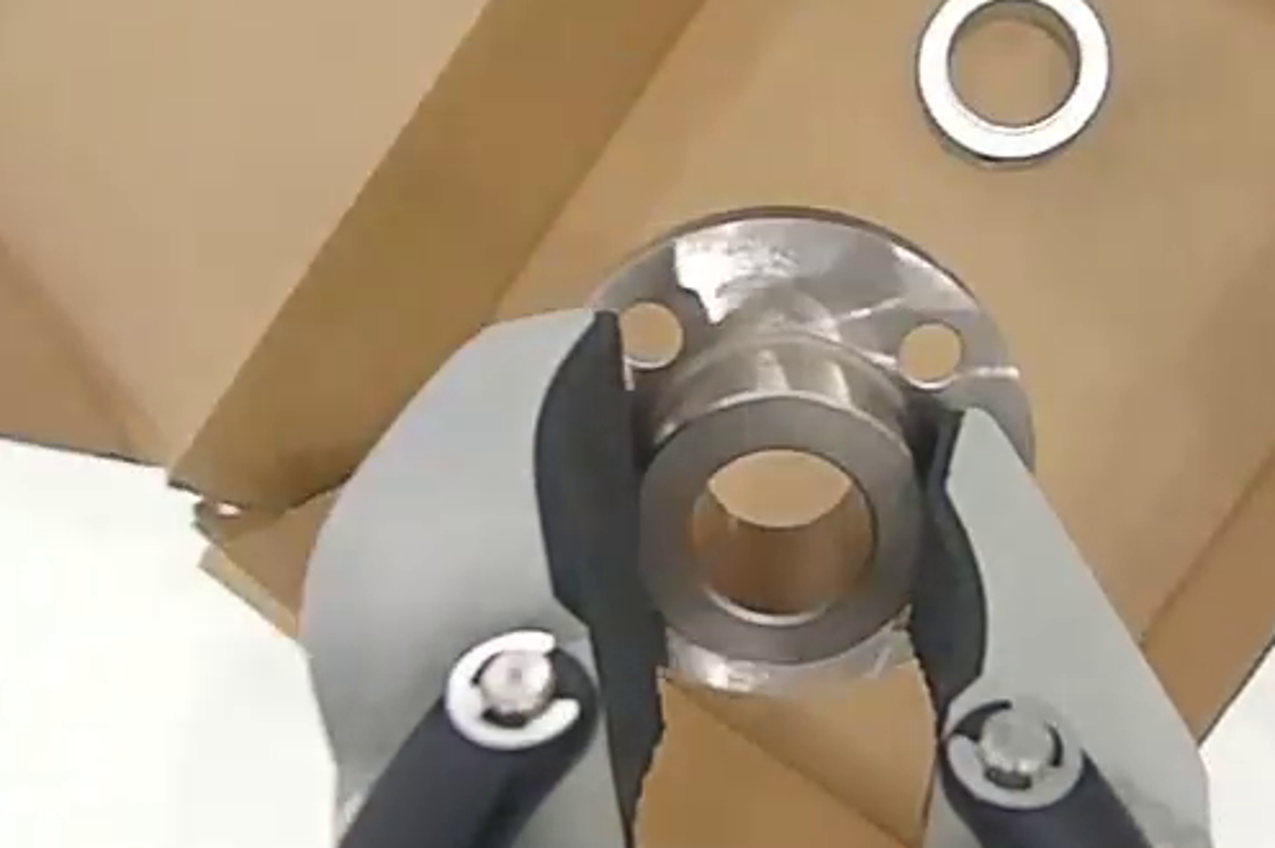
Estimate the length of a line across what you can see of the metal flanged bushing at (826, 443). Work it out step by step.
Actual size ≈ 4.9 cm
Opposite edges: (788, 215), (865, 674)
Size in the image = sqrt((865 - 788)^2 + (674 - 215)^2) = 465 px
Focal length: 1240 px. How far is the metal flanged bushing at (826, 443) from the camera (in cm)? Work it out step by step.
Distance from the camera = focal length * actual size / size in the image = 1240 * 4.9 / 465 = 13.1 cm
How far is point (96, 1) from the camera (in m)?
0.38
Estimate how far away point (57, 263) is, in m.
0.35
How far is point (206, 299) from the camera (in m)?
0.31
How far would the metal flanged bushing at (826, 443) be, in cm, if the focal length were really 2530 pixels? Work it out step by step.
Distance from the camera = focal length * actual size / size in the image = 2530 * 4.9 / 465 = 26.7 cm
